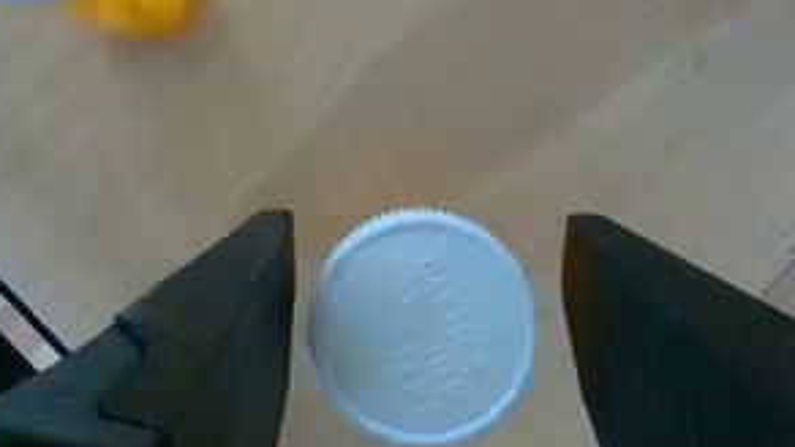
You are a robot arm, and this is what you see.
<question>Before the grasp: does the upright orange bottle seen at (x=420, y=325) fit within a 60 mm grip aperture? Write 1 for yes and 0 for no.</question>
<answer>1</answer>
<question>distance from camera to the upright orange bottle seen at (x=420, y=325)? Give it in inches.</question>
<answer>4.0</answer>
